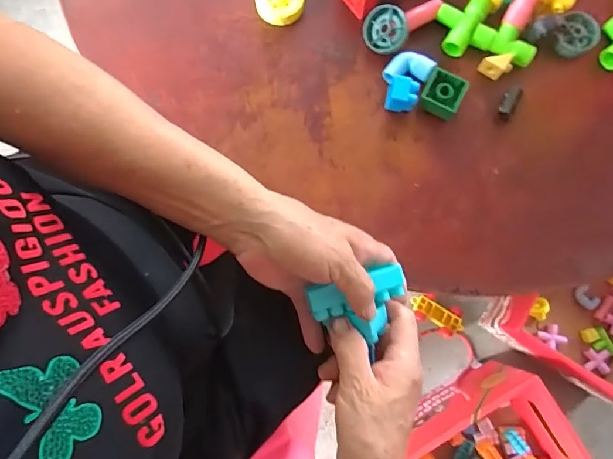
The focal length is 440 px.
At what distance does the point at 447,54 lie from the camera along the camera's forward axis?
1.358 ft

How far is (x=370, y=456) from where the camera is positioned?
0.881ft

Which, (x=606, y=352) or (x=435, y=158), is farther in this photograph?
(x=606, y=352)

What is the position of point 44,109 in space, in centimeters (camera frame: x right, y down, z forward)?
(-15.3, -7.0, 25.9)

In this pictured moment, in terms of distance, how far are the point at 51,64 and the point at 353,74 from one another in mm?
248

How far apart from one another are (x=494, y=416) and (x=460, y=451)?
0.105m

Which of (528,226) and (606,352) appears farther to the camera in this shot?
(606,352)

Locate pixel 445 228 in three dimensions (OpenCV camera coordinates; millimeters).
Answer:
(125, 0, 392)

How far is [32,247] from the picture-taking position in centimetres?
25.3

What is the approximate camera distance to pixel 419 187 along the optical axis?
399 millimetres

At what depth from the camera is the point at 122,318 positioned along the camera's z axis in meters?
0.277

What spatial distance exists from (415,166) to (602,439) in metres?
0.942

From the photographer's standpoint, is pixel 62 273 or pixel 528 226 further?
pixel 528 226

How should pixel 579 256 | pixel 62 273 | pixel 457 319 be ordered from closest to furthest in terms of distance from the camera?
pixel 62 273 → pixel 579 256 → pixel 457 319

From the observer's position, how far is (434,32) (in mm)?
417

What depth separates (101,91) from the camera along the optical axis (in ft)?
0.882

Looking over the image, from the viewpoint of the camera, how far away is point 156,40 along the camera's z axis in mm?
422

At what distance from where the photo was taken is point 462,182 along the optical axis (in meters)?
0.399

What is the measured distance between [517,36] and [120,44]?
372mm

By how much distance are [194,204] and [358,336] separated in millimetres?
141

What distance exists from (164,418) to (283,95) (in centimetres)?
28.5

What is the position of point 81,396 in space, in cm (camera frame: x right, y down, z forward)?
(-11.5, 8.5, 22.4)

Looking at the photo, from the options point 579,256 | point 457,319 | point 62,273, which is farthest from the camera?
point 457,319
